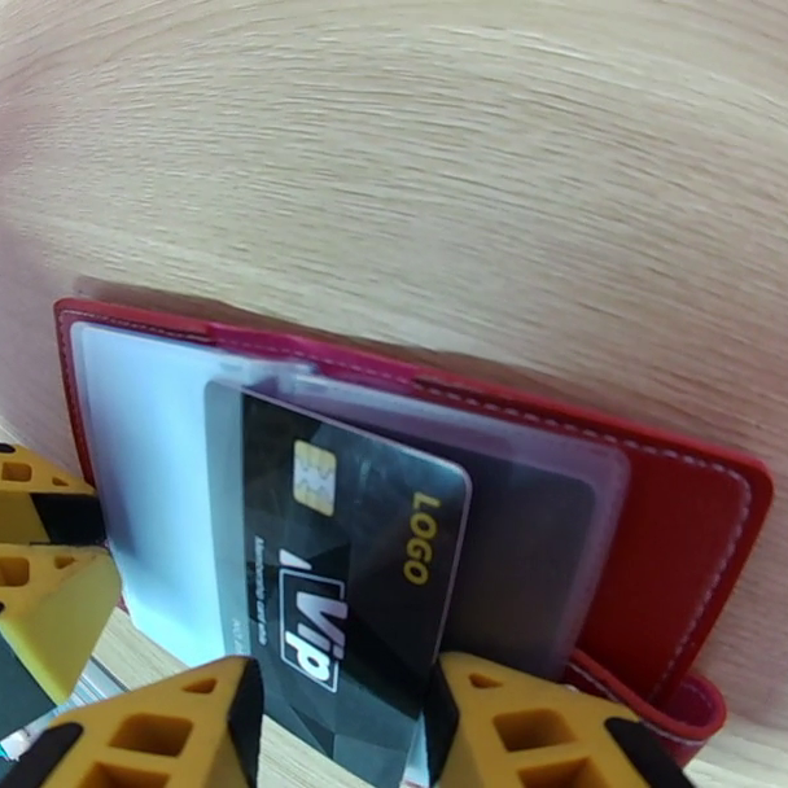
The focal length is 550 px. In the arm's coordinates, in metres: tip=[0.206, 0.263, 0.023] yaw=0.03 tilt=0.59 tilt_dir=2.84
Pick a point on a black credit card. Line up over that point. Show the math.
Black credit card: at (345, 556)
Where the gripper would land: (364, 664)
Gap right in the image ≈ -0.004 m
Gap up in the image ≈ 0.023 m
Image right, in the arm's axes = (cos(yaw), sin(yaw)) = (cos(0.03), sin(0.03)) = (1.000, 0.030)
Image up, in the arm's axes = (-sin(yaw), cos(yaw)) = (-0.030, 1.000)
Move = gap right × image right + gap up × image up = -0.004 × (1.000, 0.030) + 0.023 × (-0.030, 1.000) = (-0.005, 0.023) m
New position = tip + move = (0.206, 0.263) + (-0.005, 0.023) = (0.201, 0.286) m
Distance to move = √((-0.005)² + 0.023²) = 0.024 m
Already lined up (within 0.02 m)? 0.024 ≥ 0.02, so no
